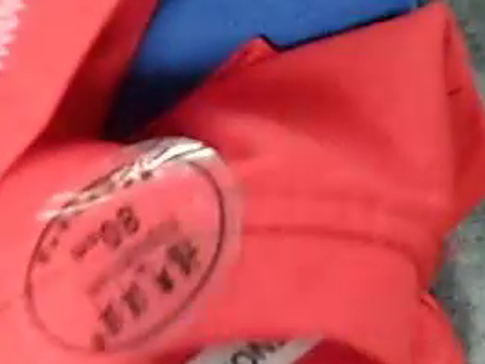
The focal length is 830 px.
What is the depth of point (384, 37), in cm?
14.0
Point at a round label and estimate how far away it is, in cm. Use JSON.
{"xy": [135, 247], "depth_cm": 14.5}
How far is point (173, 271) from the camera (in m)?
0.146
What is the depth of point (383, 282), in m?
0.150
